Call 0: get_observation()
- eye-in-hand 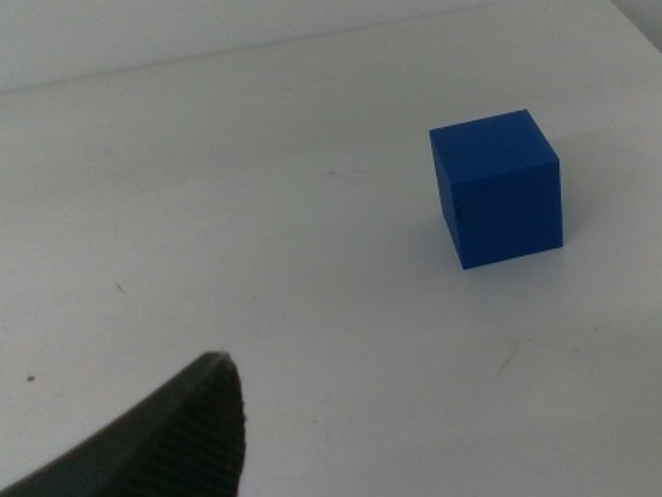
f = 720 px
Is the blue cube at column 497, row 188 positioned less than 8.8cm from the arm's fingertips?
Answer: nope
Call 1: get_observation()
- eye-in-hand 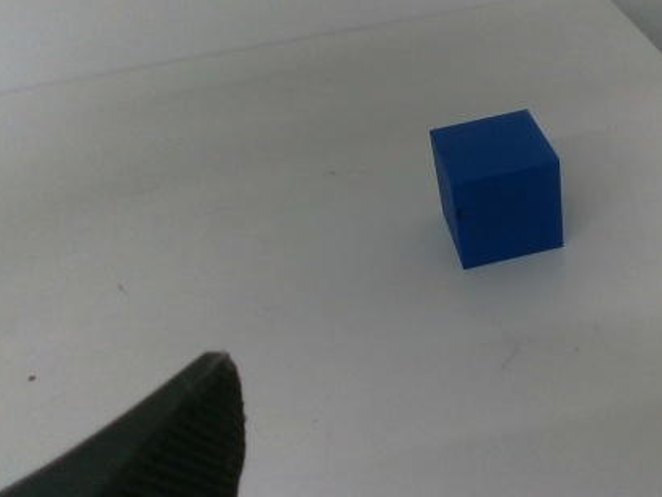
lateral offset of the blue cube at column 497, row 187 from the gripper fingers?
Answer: 3cm to the right
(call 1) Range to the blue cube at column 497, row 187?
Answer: about 32cm
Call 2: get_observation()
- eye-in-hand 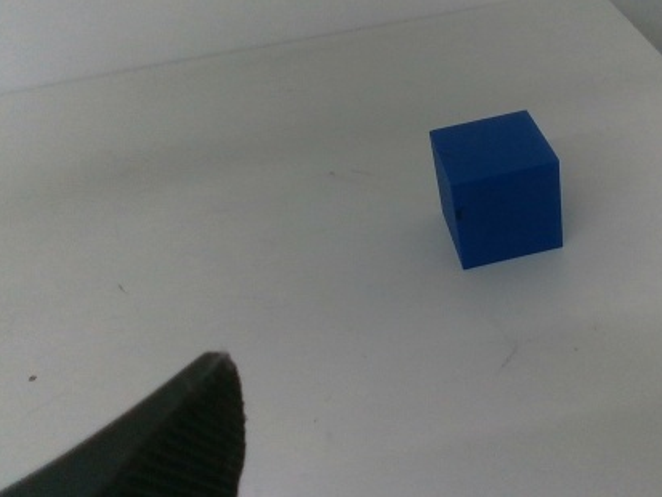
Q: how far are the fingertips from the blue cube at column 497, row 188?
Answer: about 21cm
